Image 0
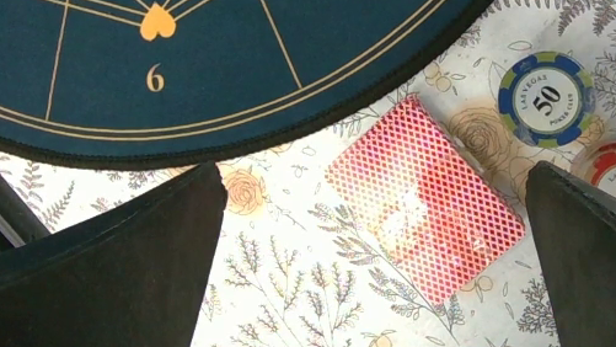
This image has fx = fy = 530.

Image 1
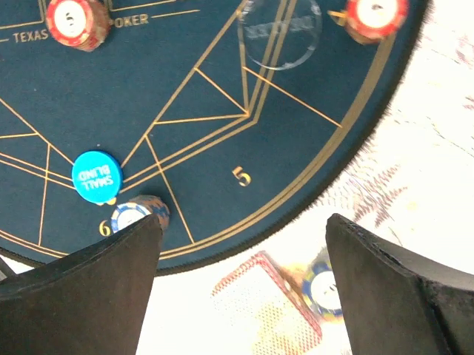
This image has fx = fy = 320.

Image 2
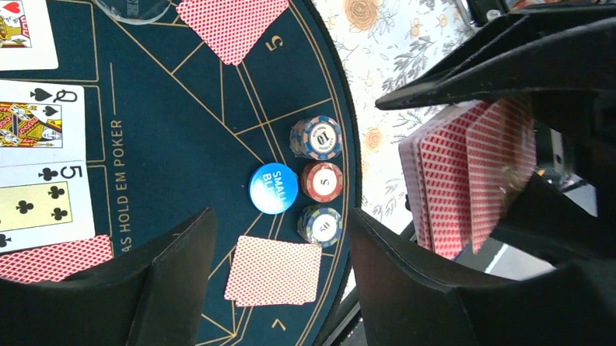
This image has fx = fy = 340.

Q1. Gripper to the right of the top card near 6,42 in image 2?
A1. yes

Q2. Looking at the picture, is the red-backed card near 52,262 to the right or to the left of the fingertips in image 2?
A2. left

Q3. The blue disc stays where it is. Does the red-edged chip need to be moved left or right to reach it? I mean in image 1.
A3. left

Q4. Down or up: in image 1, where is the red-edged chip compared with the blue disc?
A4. up

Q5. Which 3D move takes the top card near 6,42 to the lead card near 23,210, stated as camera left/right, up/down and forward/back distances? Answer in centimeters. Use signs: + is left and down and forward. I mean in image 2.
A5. (-0.3, +12.2, +1.2)

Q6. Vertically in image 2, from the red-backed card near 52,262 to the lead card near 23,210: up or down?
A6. up

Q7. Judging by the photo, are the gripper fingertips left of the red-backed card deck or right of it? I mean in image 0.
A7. left

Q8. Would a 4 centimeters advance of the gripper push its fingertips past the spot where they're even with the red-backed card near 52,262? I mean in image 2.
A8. yes

